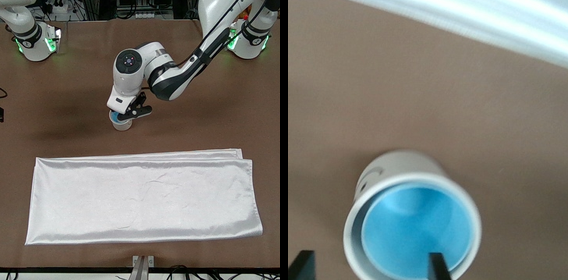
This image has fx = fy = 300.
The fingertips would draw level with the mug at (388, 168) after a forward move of 6.3 cm.
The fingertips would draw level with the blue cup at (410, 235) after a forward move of 8.0 cm.
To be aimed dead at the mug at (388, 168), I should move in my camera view up.
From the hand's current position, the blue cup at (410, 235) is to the right.
